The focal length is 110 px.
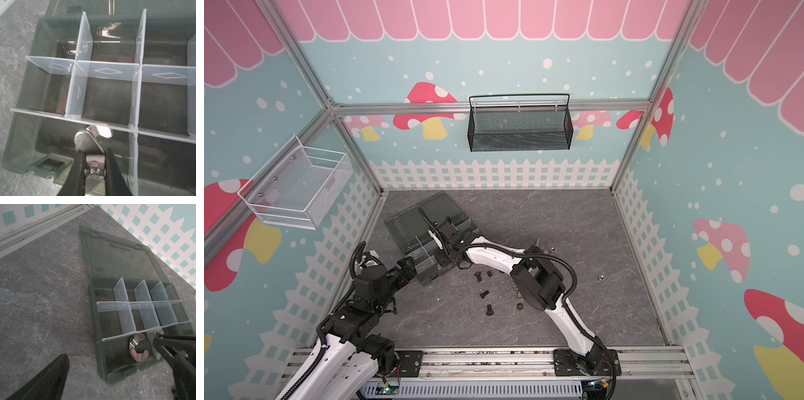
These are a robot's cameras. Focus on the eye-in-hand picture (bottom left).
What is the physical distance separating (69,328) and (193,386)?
0.215 metres

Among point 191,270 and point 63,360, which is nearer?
point 63,360

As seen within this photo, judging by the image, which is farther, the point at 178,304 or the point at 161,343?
the point at 178,304

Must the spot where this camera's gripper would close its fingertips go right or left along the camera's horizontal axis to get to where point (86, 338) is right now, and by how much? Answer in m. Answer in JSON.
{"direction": "left", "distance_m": 0.041}

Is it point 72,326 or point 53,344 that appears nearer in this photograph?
point 53,344

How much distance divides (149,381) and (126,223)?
57.5 centimetres

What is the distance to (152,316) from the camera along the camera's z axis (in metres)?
0.259

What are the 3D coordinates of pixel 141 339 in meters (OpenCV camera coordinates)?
(0.107, 0.088, 0.257)

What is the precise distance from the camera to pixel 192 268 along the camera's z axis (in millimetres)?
461

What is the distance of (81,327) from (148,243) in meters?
0.491

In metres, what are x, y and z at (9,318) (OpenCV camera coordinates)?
(-0.147, 0.026, 0.221)

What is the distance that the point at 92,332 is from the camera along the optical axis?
0.249m

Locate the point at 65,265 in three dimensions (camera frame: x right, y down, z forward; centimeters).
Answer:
(-7.9, -8.7, 29.7)

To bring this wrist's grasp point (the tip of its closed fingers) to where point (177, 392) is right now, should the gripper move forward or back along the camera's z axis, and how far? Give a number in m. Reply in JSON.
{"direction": "back", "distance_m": 0.019}

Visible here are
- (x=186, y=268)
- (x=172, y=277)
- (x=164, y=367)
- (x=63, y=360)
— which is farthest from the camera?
(x=186, y=268)

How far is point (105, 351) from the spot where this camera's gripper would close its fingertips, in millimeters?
153

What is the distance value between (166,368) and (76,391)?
22.5cm

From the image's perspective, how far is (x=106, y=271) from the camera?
30.4 centimetres

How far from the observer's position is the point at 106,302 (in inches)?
8.85

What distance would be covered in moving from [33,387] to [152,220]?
0.582m

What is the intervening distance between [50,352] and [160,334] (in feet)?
0.678

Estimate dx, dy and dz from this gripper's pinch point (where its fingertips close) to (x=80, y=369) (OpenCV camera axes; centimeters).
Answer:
(-4.8, 6.9, 12.3)

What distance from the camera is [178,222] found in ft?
1.267

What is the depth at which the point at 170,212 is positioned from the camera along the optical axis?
1.248 feet

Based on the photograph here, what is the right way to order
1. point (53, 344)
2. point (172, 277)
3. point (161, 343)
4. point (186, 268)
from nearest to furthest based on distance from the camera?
point (161, 343), point (53, 344), point (172, 277), point (186, 268)

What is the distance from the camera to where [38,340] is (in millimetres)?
218

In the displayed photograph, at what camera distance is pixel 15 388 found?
188 mm
